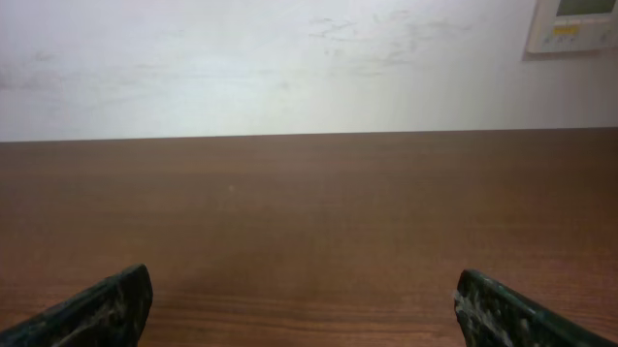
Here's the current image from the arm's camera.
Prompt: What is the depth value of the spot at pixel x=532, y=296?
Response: 0.284 m.

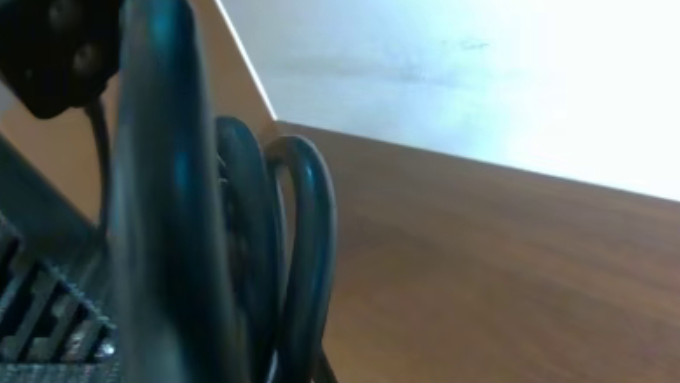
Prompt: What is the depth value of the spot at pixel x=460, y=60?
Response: 0.697 m.

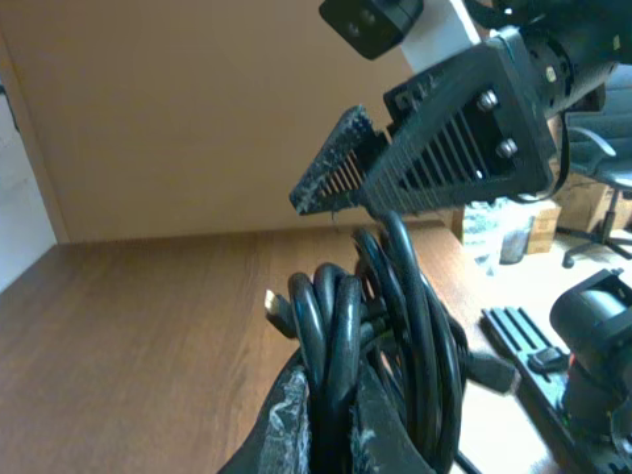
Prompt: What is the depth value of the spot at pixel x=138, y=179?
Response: 0.860 m.

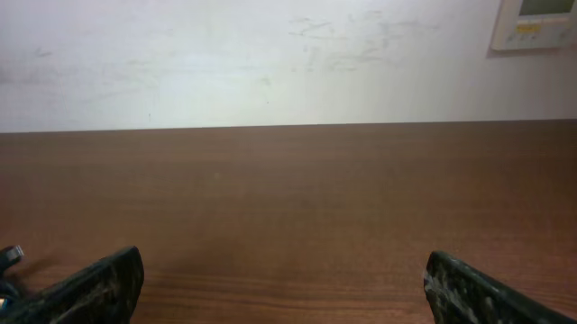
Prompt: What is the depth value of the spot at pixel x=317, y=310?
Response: 0.262 m.

